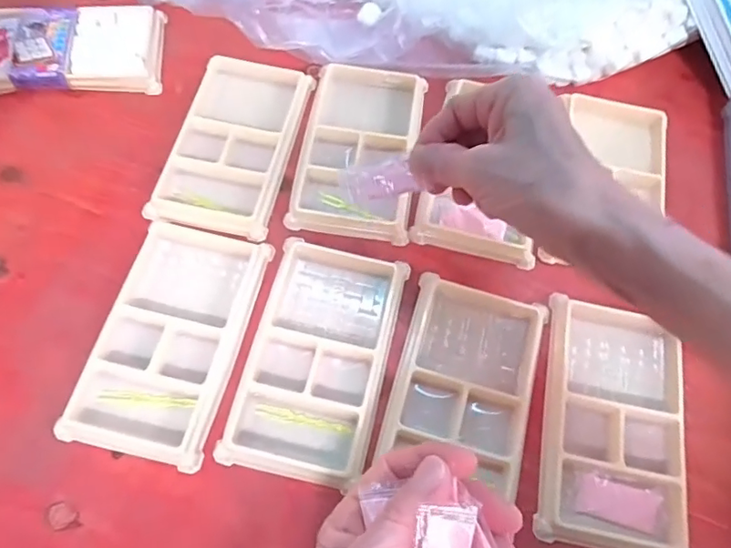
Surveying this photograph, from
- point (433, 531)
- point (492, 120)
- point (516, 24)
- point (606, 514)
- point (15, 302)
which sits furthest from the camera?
point (516, 24)

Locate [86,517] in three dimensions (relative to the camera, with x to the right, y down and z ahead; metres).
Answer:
(-0.144, 0.125, 0.274)

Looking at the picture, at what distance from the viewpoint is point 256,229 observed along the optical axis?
0.340m

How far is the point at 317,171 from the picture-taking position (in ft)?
1.180

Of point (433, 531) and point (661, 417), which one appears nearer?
point (433, 531)

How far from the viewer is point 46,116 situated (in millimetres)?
379

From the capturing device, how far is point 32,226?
1.112ft

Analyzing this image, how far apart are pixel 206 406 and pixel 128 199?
0.503ft

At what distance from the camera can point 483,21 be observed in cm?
39.6

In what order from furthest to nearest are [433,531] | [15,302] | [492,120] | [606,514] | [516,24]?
[516,24] → [15,302] → [606,514] → [492,120] → [433,531]

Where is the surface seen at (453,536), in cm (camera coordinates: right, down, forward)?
(3.3, 10.0, 20.2)

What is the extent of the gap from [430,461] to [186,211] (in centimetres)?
22.4

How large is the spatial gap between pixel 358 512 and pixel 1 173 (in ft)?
1.049

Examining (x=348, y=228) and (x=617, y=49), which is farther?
(x=617, y=49)

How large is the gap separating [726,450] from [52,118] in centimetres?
48.2

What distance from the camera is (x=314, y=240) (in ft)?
1.135

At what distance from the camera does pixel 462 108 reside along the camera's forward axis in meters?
0.273

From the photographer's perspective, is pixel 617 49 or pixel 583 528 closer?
pixel 583 528

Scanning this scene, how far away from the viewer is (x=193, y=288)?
1.076ft

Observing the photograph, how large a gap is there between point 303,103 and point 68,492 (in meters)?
0.281

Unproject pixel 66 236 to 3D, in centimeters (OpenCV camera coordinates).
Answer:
(-18.9, -2.4, 33.7)

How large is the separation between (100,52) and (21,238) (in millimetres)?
149

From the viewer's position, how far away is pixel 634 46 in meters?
0.394
